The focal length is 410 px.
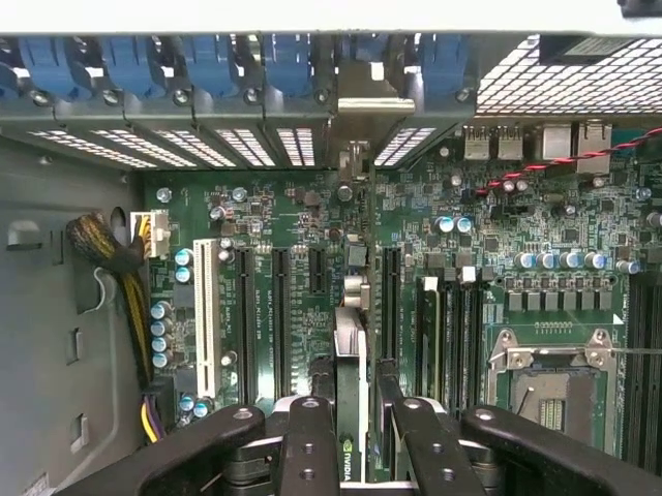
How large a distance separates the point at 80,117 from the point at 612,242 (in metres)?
0.263

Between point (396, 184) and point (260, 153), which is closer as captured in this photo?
point (260, 153)

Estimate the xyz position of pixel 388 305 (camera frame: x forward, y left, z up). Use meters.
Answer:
(0.227, -0.032, -0.029)

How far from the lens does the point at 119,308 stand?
8.22 inches

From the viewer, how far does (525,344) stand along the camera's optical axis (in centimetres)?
23.3

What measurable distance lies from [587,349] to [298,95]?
0.217m

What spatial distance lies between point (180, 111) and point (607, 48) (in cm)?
10.9

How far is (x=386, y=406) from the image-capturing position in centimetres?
11.3

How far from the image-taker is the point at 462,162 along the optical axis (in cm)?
22.4

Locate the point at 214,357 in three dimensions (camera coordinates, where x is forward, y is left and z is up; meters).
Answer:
(0.220, 0.062, -0.056)

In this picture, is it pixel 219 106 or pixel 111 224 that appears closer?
pixel 219 106

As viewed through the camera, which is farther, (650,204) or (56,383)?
(650,204)

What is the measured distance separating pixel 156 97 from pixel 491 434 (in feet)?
0.407

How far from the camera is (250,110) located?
0.118 m

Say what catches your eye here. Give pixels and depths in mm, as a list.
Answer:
- motherboard (497, 238): 230 mm
- gpu (351, 393): 132 mm

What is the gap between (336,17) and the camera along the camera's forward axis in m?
0.076

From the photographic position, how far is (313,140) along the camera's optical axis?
0.151 meters

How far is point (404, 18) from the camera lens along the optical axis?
0.251 feet
